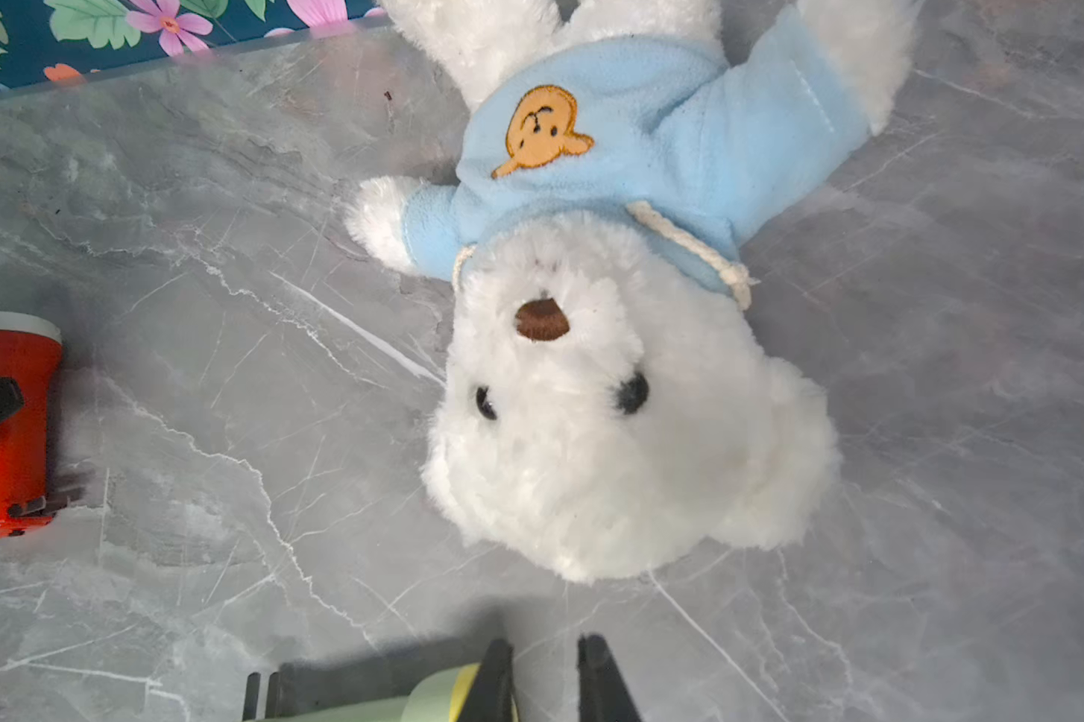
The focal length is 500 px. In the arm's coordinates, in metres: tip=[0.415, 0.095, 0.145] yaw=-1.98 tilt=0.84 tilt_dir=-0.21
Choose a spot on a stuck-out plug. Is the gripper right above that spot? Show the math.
Stuck-out plug: at (56, 498)
Spot straight below the gripper: (599, 617)
Error right in the image ≈ -0.312 m
Error up in the image ≈ 0.053 m
Image right, in the arm's axes = (cos(yaw), sin(yaw)) = (cos(-1.98), sin(-1.98)) = (-0.398, -0.917)
Image up, in the arm's axes = (-sin(yaw), cos(yaw)) = (0.917, -0.398)
Move = error right × image right + error up × image up = -0.312 × (-0.398, -0.917) + 0.053 × (0.917, -0.398) = (0.173, 0.265) m
Goal = tip + move = (0.415, 0.095) + (0.173, 0.265) = (0.588, 0.360) m
Length of the move = √(0.173² + 0.265²) = 0.316 m
Lined up (within 0.02 m)? 0.316 ≥ 0.02, so no
